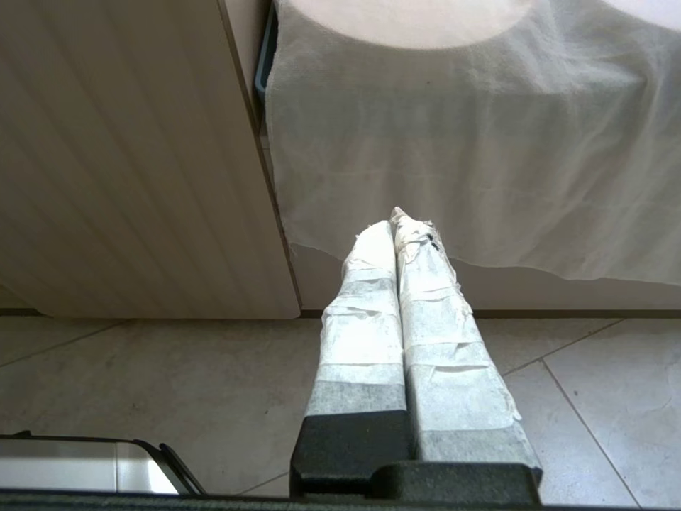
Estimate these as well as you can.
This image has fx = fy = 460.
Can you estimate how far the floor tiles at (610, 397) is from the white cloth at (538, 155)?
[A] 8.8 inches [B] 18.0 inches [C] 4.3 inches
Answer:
B
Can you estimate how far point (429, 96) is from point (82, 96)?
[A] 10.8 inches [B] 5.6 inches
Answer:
A
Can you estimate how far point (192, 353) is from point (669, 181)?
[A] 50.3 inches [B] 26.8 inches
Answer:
B
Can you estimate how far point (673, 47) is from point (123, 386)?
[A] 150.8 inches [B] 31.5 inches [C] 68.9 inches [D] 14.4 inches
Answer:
B
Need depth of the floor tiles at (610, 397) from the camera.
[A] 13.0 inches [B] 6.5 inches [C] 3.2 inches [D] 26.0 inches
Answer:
D
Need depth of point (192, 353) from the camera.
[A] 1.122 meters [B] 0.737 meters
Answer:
B
